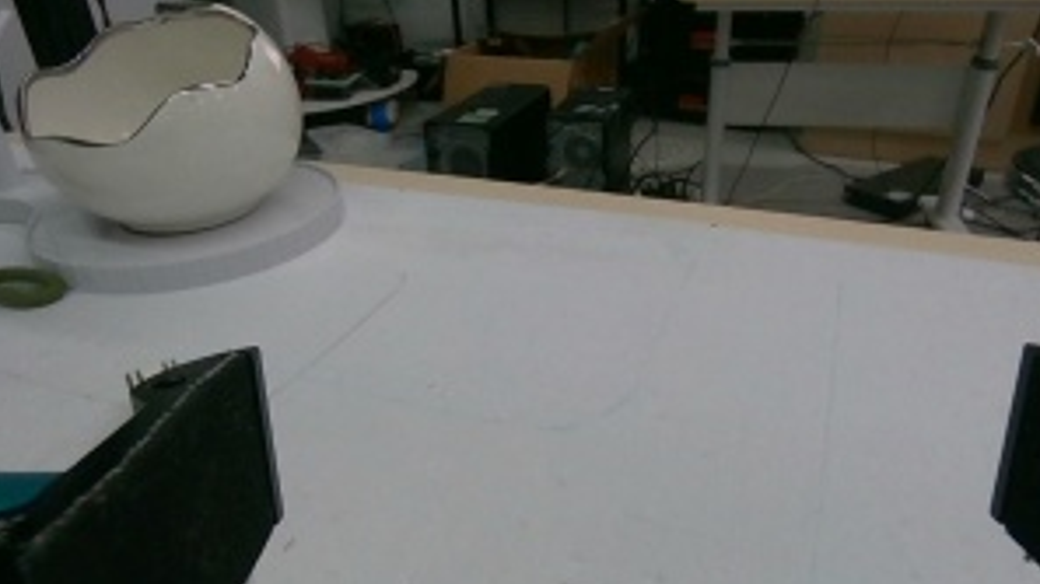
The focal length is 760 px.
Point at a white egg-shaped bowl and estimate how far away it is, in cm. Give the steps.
Position in the image: (162, 117)
Opposite edges: (32, 158), (297, 92)
Apparent size = sqrt((297 - 32)^2 + (158 - 92)^2) = 273 px
Actual size ≈ 12.9 cm
Depth = focal length * actual size / apparent size = 760 * 12.9 / 273 = 35.9 cm
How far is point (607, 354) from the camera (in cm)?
31.0
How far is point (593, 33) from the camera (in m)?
2.753
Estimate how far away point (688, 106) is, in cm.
263.9
